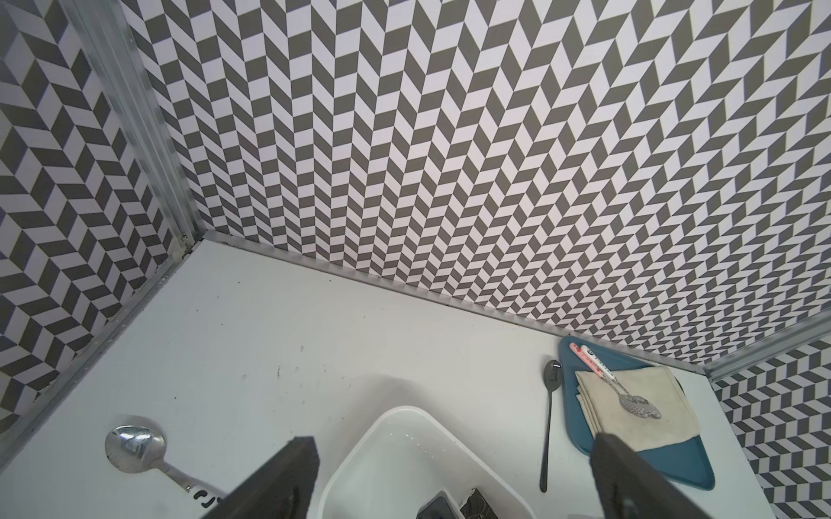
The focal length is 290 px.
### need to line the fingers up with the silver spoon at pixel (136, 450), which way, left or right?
left

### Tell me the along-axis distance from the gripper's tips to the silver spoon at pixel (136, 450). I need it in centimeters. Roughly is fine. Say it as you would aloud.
fourteen centimetres

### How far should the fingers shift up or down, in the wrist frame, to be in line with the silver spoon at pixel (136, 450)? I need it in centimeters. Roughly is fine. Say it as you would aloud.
down twenty-two centimetres

